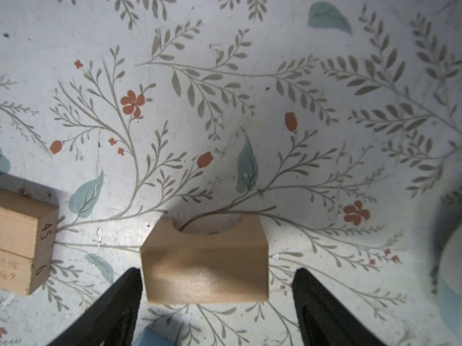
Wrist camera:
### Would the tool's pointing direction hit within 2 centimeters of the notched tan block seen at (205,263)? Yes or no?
yes

